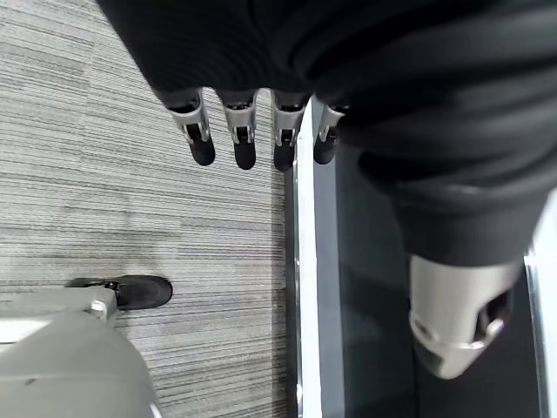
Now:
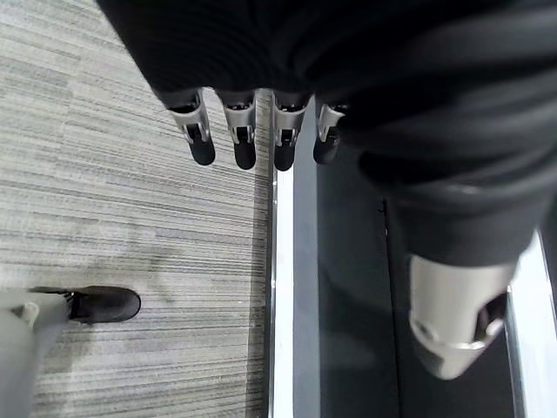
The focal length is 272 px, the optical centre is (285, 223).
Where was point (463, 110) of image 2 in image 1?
on the gripper
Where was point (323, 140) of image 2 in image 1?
on the gripper
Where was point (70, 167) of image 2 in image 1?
[94, 160]
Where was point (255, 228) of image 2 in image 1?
[273, 214]
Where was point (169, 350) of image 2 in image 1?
[201, 331]
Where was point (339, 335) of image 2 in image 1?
[359, 315]
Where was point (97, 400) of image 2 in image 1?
hidden
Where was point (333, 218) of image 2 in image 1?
[352, 203]
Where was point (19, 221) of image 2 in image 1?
[52, 216]
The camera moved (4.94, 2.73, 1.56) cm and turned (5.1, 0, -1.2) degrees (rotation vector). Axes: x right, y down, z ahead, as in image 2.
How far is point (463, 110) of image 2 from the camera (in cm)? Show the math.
Match in image 1: it moves with the camera, so can't triangulate
Depth ≈ 4.2 cm
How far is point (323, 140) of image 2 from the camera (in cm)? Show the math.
Match in image 1: it moves with the camera, so can't triangulate
Depth ≈ 14.6 cm
